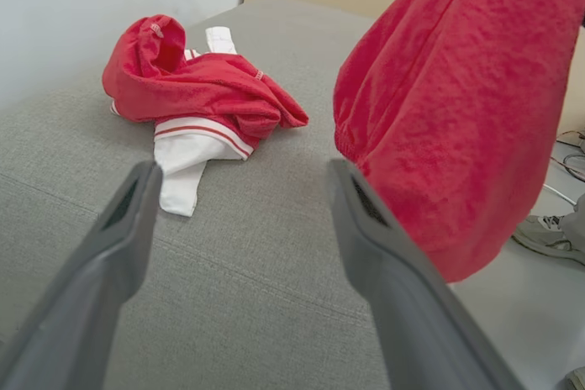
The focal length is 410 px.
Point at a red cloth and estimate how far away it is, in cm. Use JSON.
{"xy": [455, 68], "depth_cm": 21.3}
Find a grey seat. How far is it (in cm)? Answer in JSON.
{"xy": [246, 347], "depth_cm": 33.4}
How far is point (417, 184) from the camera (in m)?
0.219
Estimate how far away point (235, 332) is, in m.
0.336
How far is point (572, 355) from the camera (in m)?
0.689
